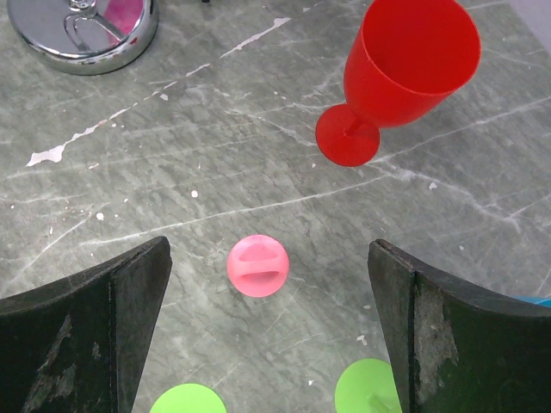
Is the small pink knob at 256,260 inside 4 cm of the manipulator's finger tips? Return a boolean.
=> False
